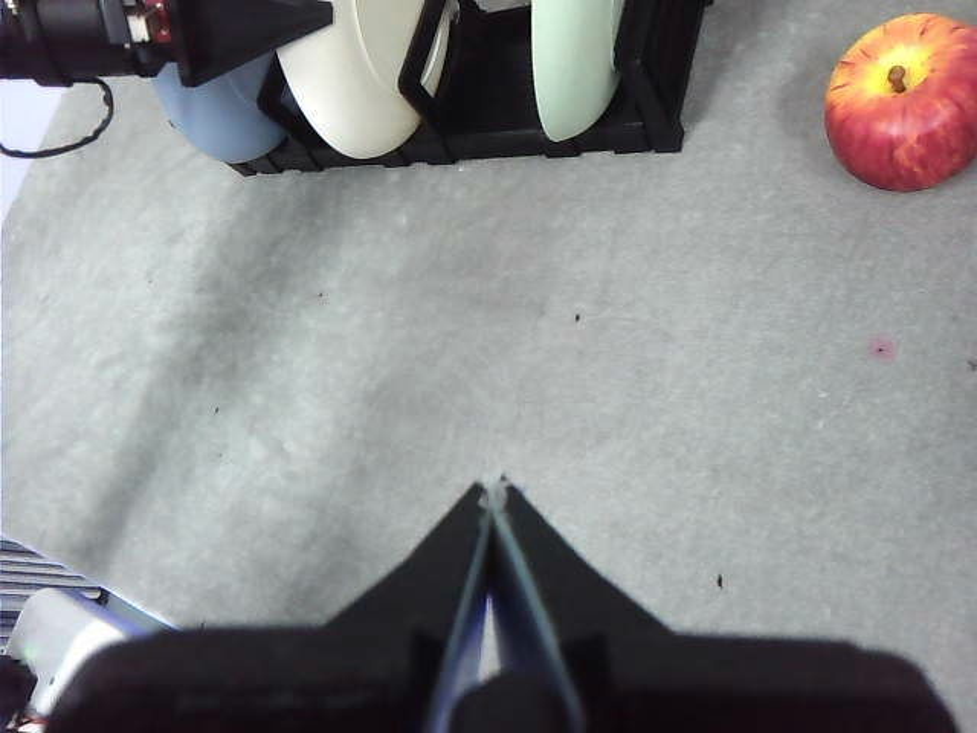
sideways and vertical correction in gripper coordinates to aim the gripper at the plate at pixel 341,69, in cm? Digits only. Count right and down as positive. [-9.1, -8.6]
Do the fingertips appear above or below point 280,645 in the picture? Above.
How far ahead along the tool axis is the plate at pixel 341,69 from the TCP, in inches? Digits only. 12.7
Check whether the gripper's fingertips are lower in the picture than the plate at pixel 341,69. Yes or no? Yes.
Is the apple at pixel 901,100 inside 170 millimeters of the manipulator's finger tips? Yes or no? No.
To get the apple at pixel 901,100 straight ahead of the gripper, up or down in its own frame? up
